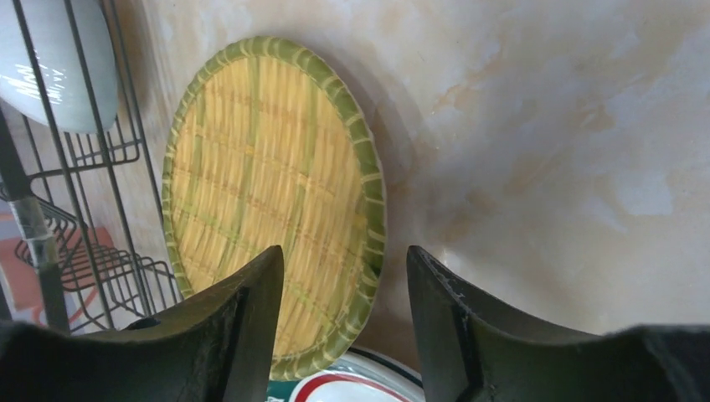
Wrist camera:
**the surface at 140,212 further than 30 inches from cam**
No

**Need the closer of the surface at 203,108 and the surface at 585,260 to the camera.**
surface at 585,260

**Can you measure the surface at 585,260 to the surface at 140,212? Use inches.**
15.2

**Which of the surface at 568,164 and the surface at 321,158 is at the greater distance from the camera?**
surface at 321,158

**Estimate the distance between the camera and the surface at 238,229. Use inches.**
8.6

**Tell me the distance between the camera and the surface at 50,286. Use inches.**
7.9

